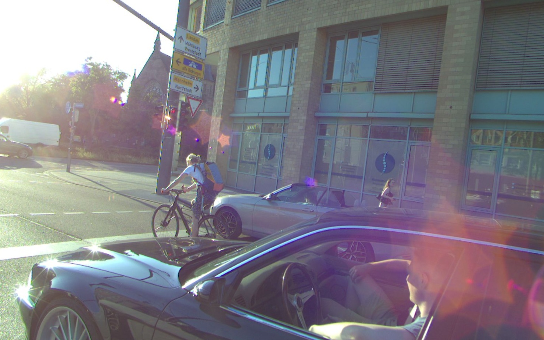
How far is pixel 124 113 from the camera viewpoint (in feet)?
198

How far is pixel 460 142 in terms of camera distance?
11112 mm

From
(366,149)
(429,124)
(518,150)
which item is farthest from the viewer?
(366,149)

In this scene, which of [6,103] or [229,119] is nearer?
[229,119]

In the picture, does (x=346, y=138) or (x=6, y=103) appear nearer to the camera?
(x=346, y=138)

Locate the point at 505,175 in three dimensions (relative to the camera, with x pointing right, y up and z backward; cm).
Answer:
(688, -15, -1119)

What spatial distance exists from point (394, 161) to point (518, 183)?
3.53 metres

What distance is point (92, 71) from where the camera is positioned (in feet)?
148

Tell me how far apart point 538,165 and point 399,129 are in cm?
444

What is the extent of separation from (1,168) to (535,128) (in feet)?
66.1

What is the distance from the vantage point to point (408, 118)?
12.5m

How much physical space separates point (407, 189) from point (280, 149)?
18.6 ft

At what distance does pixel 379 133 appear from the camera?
16.1 m

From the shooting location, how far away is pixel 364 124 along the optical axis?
1366cm

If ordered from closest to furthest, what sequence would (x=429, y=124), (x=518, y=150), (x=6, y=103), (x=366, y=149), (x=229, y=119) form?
1. (x=518, y=150)
2. (x=429, y=124)
3. (x=366, y=149)
4. (x=229, y=119)
5. (x=6, y=103)

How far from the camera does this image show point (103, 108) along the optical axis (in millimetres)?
49234

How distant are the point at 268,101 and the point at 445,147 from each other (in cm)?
814

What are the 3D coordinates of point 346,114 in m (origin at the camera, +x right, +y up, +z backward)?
(2.78, 2.03, -13.86)

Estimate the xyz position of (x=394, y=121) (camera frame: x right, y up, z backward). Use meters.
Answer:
(4.28, 1.64, -13.03)

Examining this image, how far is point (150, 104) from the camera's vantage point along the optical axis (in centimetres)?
5429

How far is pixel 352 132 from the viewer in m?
15.3

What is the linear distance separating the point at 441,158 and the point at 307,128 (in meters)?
5.04
